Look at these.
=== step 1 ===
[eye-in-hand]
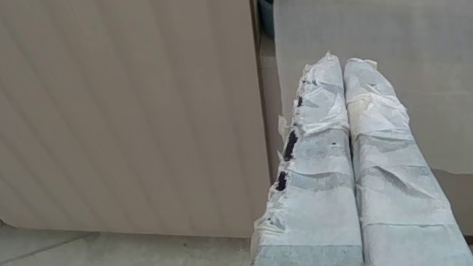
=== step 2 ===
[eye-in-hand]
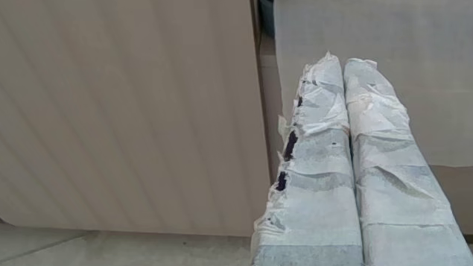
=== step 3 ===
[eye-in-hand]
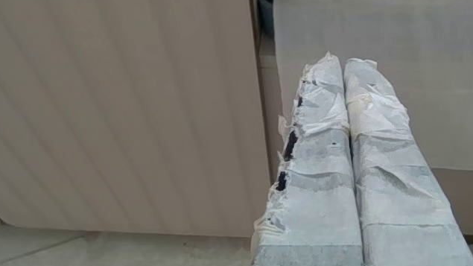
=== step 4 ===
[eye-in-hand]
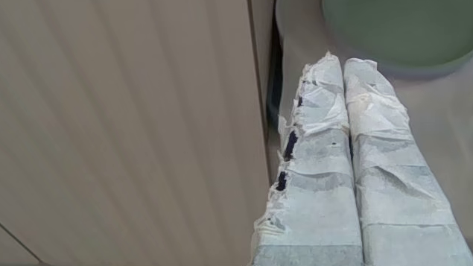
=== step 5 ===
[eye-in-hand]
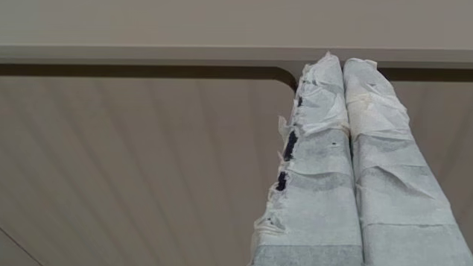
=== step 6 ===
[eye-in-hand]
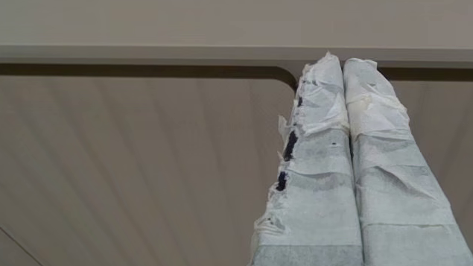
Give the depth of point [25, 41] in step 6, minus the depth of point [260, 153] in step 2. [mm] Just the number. -117
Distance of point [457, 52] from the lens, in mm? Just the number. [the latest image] 369
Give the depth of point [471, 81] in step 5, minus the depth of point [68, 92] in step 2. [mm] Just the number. -100
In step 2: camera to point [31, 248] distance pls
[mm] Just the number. 830
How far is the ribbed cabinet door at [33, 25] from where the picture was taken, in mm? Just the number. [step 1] 418
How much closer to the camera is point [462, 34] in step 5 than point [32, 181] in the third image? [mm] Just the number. 273
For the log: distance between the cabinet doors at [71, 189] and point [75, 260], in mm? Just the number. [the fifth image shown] 243
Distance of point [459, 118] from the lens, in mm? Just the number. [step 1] 452
